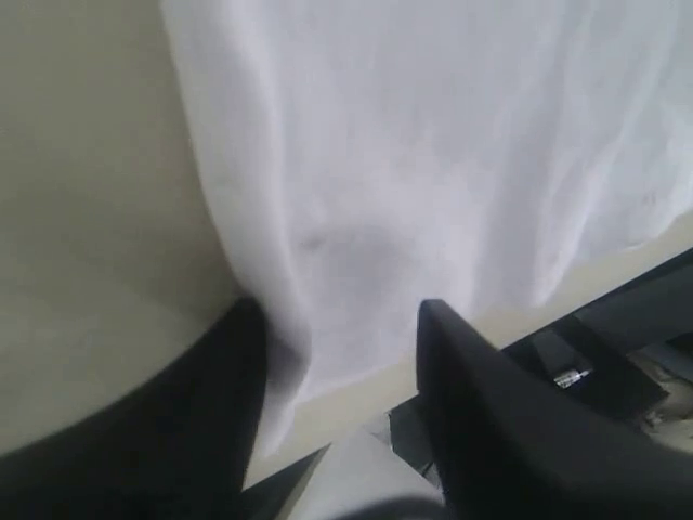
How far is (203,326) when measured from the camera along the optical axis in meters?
0.113

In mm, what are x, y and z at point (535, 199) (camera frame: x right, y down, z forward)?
(57, -11, 159)

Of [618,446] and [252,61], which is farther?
[252,61]

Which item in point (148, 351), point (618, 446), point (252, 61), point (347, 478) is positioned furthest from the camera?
point (347, 478)

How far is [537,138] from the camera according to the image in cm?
14.2

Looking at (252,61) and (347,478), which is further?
(347,478)

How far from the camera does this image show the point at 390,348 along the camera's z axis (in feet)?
0.542

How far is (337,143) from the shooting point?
10.6 cm

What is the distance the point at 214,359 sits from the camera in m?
0.089

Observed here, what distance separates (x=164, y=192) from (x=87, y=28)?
0.028 metres

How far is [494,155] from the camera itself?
13.7 cm

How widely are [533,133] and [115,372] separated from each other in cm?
11.4

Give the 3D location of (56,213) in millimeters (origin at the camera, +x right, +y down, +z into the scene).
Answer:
(-44, -3, 82)

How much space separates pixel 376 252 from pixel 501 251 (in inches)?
2.09

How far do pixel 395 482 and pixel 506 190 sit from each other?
29.2cm

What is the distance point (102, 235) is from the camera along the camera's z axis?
88 millimetres

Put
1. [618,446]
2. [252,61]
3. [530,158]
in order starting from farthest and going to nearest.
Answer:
[530,158] → [252,61] → [618,446]

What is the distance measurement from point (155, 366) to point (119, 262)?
3.0 centimetres

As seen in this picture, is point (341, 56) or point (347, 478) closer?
point (341, 56)

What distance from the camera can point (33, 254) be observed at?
8.4cm

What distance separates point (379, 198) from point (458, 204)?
0.030 meters

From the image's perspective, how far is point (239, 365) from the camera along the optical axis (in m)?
0.098

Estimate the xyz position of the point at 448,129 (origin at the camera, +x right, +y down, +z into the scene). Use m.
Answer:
(0.024, -0.024, 0.121)
